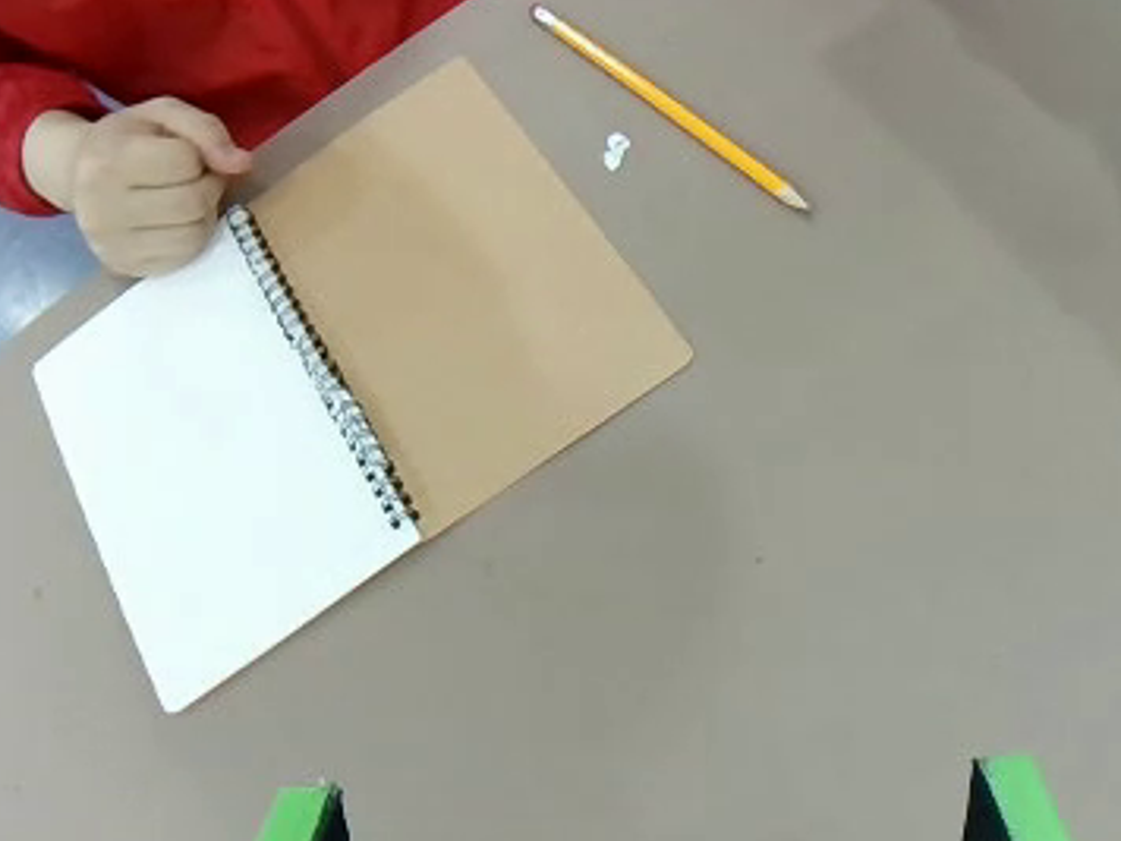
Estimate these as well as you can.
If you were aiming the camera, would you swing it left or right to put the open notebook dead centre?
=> left
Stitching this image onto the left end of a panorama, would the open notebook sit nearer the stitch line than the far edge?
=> no
